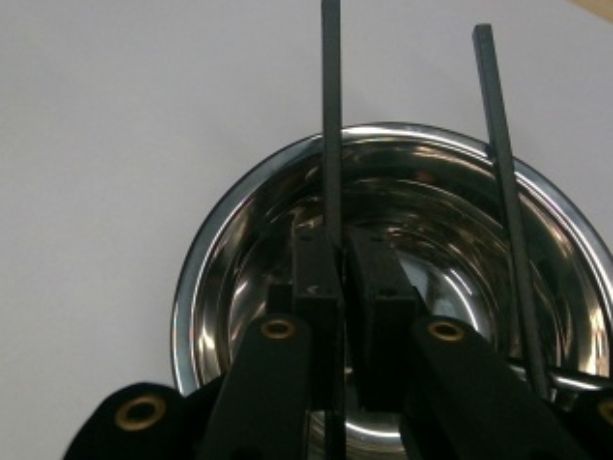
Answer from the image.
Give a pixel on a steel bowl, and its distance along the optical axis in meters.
205,259, 0.138 m

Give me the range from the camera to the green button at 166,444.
not in view

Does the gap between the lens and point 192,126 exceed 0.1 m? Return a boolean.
true

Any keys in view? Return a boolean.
false

